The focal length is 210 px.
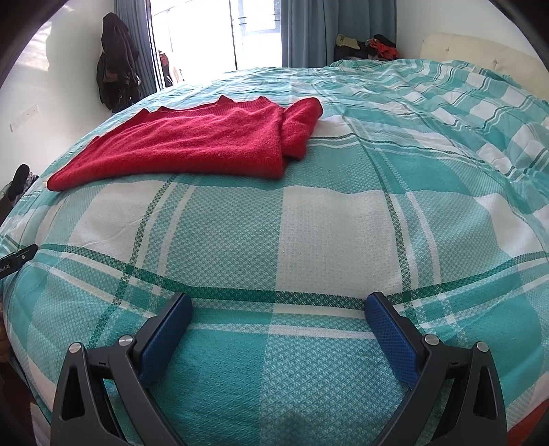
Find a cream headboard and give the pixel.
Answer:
(480, 55)

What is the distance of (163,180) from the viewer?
15.1cm

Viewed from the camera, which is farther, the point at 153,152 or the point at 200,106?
the point at 200,106

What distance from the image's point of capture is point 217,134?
0.187 meters

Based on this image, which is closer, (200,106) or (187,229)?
(187,229)

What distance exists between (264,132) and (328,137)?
0.071 metres

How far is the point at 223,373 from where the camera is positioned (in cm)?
6.8

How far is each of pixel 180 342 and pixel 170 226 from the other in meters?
0.068

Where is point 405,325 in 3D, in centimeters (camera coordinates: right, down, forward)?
(5.1, 3.6, 6.8)

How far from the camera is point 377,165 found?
0.524 feet

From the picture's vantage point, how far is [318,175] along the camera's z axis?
0.150m

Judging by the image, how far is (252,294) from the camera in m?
0.096

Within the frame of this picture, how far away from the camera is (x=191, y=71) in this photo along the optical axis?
7.240 ft

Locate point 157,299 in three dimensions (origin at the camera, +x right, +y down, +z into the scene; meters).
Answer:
(-0.063, 0.033, 0.094)

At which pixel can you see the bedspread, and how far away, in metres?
(325, 233), 0.116 metres

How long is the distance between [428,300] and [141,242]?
0.166 meters

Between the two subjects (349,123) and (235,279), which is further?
(349,123)

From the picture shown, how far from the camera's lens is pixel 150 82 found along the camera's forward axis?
1.725m

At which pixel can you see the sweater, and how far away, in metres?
(192, 147), 0.165 metres

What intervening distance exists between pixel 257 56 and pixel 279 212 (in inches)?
104.93
